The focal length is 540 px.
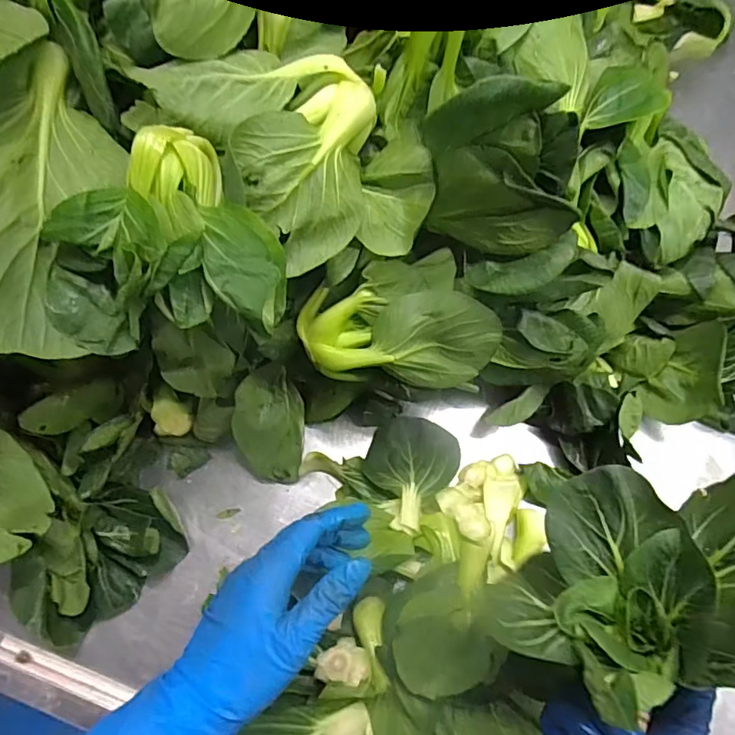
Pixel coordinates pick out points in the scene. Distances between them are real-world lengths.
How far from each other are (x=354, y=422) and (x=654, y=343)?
0.862ft

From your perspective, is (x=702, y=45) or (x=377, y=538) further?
(x=702, y=45)

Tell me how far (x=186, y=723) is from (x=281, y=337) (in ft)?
0.78

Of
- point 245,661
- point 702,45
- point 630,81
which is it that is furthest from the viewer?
point 702,45

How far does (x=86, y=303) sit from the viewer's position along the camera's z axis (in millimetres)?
311

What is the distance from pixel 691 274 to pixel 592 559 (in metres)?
0.25

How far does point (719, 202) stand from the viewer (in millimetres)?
403

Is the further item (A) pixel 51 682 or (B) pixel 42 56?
(A) pixel 51 682

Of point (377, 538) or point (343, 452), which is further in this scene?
point (343, 452)

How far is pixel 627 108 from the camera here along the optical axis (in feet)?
1.21

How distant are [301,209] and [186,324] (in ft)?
0.32

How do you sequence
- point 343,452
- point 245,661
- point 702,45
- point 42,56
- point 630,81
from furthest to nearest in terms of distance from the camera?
1. point 702,45
2. point 343,452
3. point 630,81
4. point 42,56
5. point 245,661

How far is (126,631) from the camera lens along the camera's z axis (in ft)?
1.38

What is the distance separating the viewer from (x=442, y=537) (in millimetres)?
419

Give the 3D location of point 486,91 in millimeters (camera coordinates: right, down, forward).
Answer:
(61, -142, 276)

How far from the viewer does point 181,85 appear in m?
0.31

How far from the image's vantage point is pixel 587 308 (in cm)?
41.5

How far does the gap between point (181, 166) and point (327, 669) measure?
0.35 metres

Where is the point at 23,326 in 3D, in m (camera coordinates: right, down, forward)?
(-0.189, -0.023, 0.295)

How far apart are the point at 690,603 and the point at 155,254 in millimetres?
323

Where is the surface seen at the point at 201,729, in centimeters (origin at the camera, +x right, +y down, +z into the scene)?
(-8.1, 17.7, 26.3)

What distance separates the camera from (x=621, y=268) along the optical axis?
0.41 metres

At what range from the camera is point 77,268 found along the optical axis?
0.31m
